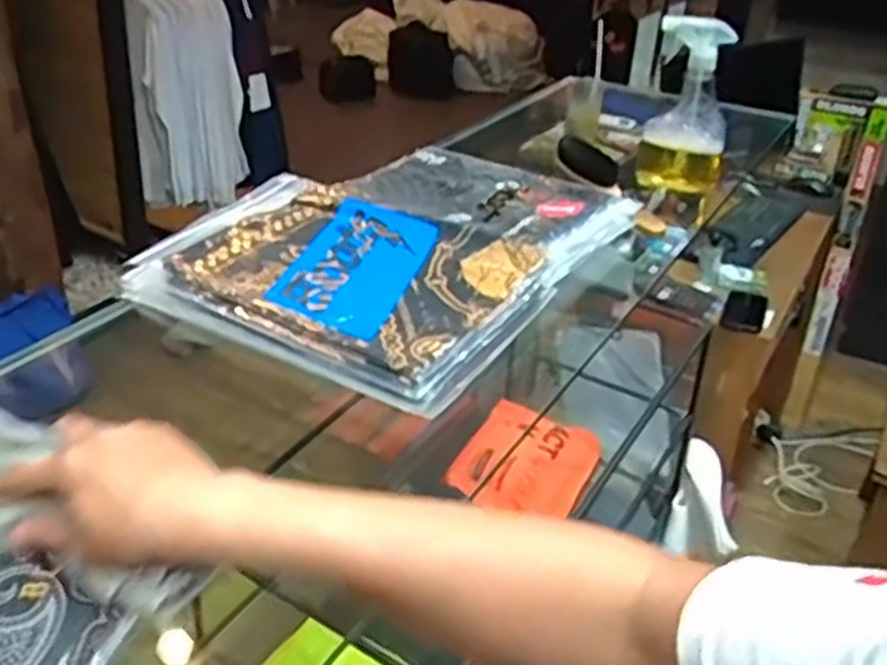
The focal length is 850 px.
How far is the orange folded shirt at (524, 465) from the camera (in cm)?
152.6
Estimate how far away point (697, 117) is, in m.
1.042
